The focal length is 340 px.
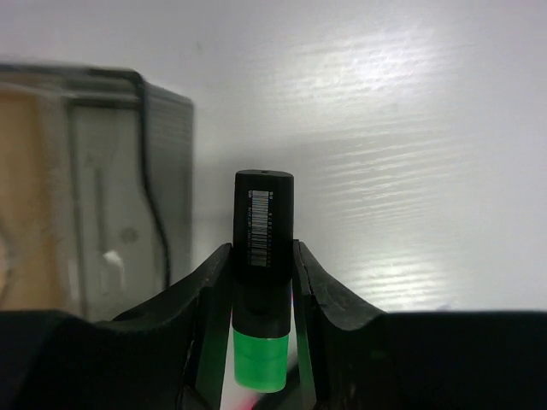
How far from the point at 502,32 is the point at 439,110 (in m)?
0.043

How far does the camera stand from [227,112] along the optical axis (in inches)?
6.81

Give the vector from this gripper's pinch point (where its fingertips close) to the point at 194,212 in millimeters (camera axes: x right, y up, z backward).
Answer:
(-39, 17, -37)

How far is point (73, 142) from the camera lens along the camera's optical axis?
179mm

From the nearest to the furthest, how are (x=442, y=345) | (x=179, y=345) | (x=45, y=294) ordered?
(x=442, y=345) → (x=179, y=345) → (x=45, y=294)

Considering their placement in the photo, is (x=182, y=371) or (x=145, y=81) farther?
(x=145, y=81)

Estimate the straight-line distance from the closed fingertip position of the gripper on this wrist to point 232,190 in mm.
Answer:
47

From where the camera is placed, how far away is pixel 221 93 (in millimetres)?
171

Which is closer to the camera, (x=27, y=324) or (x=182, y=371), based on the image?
(x=27, y=324)

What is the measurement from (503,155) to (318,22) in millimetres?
114

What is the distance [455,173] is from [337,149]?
63mm

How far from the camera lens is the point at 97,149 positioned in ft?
0.590

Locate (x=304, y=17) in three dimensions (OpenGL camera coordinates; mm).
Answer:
(14, 91, -161)

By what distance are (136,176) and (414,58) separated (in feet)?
0.505

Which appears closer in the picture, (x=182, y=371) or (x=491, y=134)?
(x=182, y=371)

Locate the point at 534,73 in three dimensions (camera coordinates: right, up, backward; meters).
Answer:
(0.124, 0.064, -0.160)

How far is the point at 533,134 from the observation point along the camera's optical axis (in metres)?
0.166

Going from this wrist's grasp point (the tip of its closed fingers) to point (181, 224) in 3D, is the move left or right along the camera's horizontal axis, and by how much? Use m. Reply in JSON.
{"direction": "left", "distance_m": 0.046}

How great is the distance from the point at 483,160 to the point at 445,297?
0.077 m

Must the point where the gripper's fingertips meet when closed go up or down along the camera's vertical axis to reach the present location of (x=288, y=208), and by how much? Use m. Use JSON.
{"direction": "up", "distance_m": 0.019}

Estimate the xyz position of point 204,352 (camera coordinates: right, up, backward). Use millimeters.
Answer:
(-16, -34, -78)

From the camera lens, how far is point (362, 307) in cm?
7.8

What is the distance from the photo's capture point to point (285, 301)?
143mm

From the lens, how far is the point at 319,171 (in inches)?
6.97

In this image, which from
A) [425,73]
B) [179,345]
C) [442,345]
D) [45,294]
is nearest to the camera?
[442,345]

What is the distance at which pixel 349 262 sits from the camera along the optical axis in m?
0.187

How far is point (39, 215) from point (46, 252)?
21 mm
